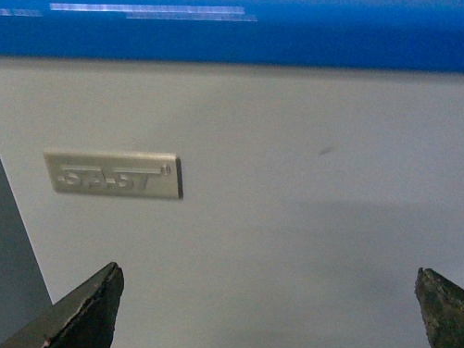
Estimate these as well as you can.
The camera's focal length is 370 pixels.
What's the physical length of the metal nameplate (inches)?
around 3.2 in
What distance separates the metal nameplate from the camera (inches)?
around 8.5 in
